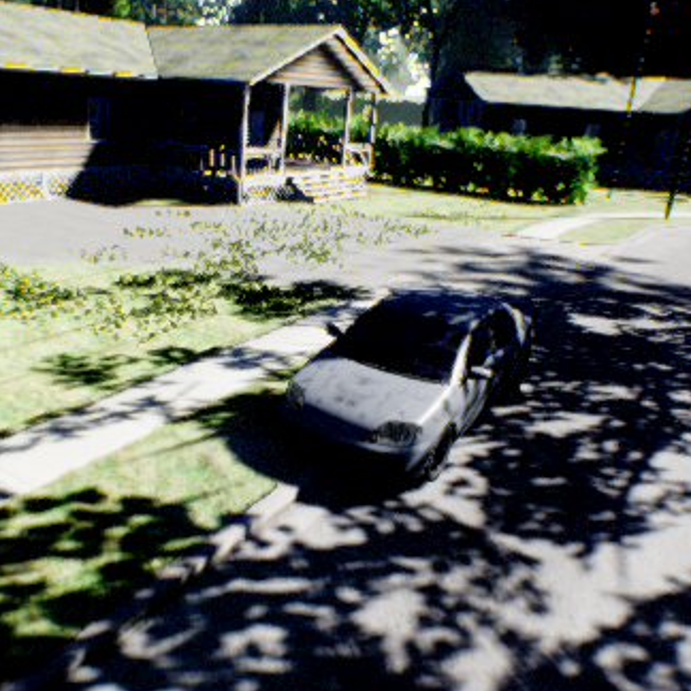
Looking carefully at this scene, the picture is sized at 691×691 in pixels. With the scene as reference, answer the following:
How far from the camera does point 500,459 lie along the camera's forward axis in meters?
8.86

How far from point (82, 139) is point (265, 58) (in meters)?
7.38

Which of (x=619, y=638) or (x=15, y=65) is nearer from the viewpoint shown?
(x=619, y=638)

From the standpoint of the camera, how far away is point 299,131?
127ft

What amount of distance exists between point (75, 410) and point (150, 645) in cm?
411

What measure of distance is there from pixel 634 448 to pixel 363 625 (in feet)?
17.5

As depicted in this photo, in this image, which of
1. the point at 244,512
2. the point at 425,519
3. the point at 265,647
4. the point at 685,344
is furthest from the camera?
the point at 685,344

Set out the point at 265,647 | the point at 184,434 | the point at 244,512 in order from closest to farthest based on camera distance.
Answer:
1. the point at 265,647
2. the point at 244,512
3. the point at 184,434

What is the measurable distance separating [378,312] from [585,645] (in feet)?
15.2

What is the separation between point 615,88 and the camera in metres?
49.1

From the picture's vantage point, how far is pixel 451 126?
167 ft

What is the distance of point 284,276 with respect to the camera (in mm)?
16408

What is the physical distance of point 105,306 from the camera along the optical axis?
12947 mm

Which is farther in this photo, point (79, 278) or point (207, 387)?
point (79, 278)

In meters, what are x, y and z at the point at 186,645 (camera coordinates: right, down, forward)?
(-1.28, 2.38, 5.31)

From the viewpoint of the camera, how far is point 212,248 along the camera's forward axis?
18.5 meters

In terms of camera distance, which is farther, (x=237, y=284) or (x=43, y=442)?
(x=237, y=284)

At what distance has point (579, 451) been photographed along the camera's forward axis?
932 cm

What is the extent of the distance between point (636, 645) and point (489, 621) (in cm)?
119

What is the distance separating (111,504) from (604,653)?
4640mm

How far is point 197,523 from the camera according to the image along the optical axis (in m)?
6.62

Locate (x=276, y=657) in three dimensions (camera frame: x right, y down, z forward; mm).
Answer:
(-563, 2445, 5326)

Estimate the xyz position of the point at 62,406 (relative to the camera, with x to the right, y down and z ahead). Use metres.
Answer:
(-3.72, 0.80, 8.58)
